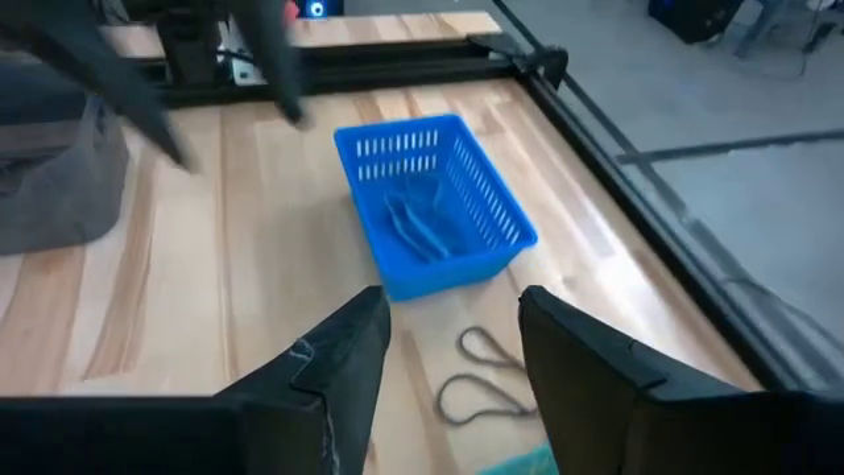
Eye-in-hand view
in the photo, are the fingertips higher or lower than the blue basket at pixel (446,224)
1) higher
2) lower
2)

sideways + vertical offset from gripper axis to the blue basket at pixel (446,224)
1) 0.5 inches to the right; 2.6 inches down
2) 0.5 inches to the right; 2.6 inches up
1)

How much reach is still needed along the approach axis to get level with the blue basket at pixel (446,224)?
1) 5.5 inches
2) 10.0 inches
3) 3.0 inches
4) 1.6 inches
2)

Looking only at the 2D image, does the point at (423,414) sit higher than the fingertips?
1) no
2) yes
1)

